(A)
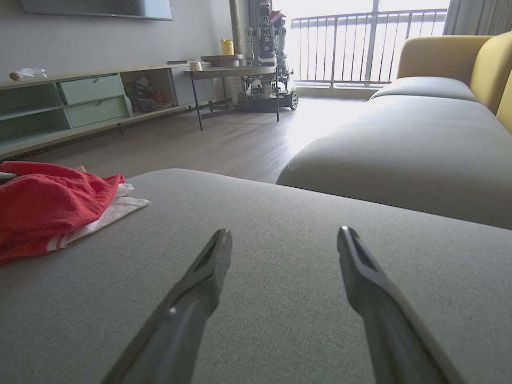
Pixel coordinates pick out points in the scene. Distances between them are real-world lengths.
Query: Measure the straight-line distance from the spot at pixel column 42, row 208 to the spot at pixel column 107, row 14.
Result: 2.39 metres
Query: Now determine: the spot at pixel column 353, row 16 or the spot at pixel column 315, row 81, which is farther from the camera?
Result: the spot at pixel column 315, row 81
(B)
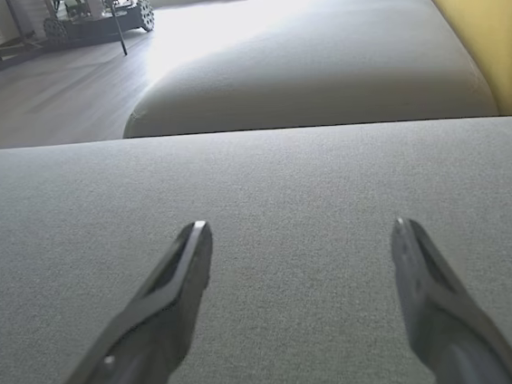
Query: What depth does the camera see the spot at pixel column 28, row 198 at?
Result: 0.41 metres
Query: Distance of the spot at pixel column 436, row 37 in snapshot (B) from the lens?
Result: 0.73 metres
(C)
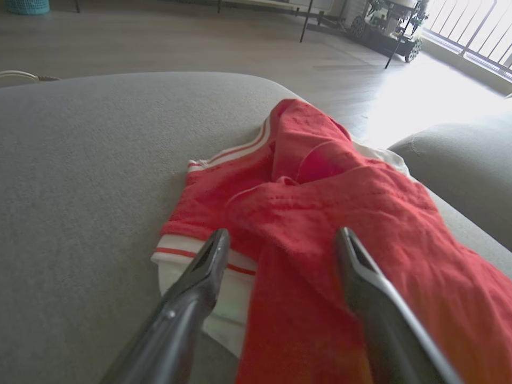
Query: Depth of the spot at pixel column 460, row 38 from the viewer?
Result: 2.54 metres
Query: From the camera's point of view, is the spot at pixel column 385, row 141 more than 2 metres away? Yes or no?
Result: no
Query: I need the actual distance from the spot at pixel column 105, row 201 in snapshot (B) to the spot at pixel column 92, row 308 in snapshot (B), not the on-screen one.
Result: 0.12 metres
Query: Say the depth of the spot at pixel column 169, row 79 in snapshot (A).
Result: 2.33 metres
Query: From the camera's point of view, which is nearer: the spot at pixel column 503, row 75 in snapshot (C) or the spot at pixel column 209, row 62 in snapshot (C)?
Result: the spot at pixel column 209, row 62 in snapshot (C)
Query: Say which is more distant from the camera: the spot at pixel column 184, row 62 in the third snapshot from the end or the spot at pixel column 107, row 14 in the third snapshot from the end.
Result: the spot at pixel column 184, row 62 in the third snapshot from the end
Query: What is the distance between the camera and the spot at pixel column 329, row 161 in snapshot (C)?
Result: 0.16 metres
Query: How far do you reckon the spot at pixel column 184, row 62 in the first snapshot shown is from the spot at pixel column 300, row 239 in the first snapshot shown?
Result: 2.52 metres
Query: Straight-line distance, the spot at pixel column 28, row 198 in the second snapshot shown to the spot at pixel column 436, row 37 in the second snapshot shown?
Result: 0.66 metres
